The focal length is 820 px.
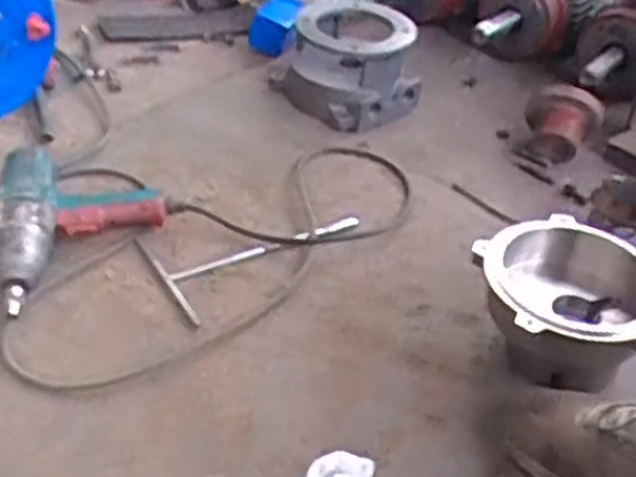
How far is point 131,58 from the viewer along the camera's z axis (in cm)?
145.5

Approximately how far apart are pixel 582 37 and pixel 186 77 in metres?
0.716

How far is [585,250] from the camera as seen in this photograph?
984 millimetres

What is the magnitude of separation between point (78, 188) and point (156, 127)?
0.702 ft

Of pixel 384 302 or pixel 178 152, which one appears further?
pixel 178 152

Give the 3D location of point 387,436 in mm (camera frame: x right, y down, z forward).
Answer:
(72, 205, 851)

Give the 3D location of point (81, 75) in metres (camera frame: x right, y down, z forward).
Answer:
(-0.401, -0.277, 1.400)

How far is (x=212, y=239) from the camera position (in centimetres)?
107.7

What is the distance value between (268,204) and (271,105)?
0.255 meters

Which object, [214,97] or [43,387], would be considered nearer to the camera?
[43,387]

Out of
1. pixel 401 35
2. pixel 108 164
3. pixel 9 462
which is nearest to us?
pixel 9 462

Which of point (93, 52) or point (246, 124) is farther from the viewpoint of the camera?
point (93, 52)

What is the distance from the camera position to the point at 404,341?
0.951 m

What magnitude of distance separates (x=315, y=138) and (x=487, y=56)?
439 mm

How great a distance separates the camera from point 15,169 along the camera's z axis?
104.0 cm

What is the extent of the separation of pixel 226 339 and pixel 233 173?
0.334 m

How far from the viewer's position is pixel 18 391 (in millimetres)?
857

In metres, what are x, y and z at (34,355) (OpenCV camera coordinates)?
(-0.307, 0.127, 0.894)

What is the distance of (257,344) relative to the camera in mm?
928

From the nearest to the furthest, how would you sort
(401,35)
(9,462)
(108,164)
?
(9,462) < (108,164) < (401,35)

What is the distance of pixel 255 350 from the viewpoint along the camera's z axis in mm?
923

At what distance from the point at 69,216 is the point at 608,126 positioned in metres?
0.864

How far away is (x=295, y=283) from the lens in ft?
3.298
